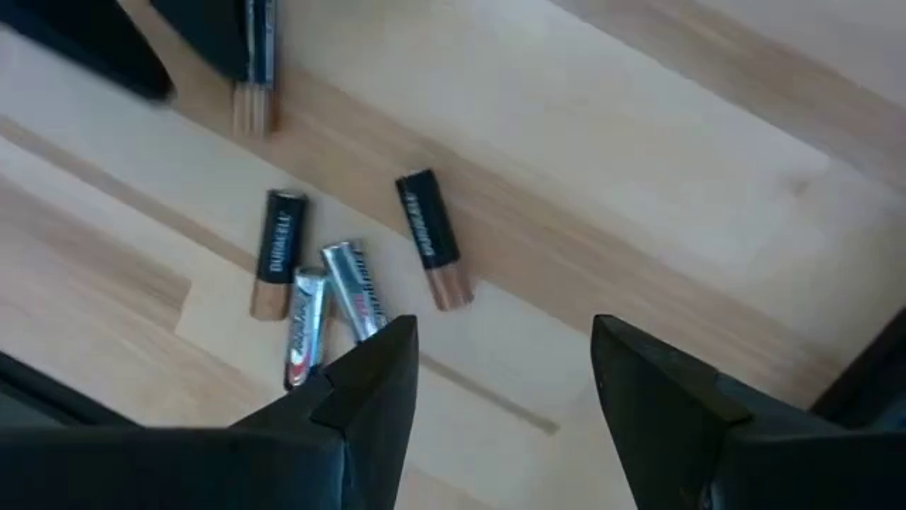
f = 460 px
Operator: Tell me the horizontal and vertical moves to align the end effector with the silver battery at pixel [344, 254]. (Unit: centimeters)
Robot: left by 5.1cm, up by 0.1cm
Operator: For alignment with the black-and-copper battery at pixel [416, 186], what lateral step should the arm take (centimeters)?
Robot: left by 2.4cm
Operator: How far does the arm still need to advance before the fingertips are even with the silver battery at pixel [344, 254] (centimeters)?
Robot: 5.7cm
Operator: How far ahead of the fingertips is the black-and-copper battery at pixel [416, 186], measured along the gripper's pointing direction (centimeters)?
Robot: 5.6cm
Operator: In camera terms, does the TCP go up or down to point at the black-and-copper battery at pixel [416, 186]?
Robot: up
